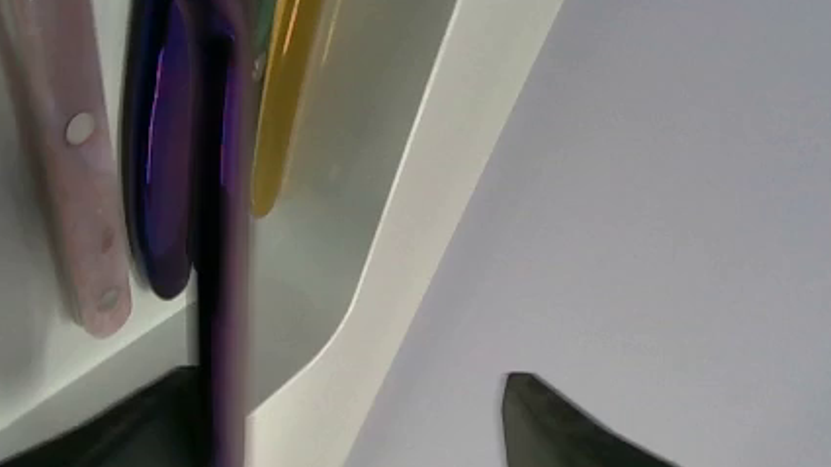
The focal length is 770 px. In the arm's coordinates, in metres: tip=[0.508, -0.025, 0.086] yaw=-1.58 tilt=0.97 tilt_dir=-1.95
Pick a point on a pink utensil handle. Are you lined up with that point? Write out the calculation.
Pink utensil handle: pixel (59, 71)
Going straight down, the gripper lands at: (151, 236)
Offset right in the picture ≈ 0.002 m
Offset up in the picture ≈ 0.050 m
Picture right, in the arm's axes = (cos(yaw), sin(yaw)) = (cos(-1.58), sin(-1.58)) = (-0.009, -1.000)
Picture up, in the arm's axes = (-sin(yaw), cos(yaw)) = (1.000, -0.009)
Move = offset right × picture right + offset up × picture up = 0.002 × (-0.009, -1.000) + 0.050 × (1.000, -0.009) = (0.050, -0.002) m
Goal = tip + move = (0.508, -0.025) + (0.050, -0.002) = (0.558, -0.027) m
Length of the move = √(0.050² + (-0.002)²) = 0.050 m
Lined up (within 0.02 m)? 0.050 ≥ 0.02, so no
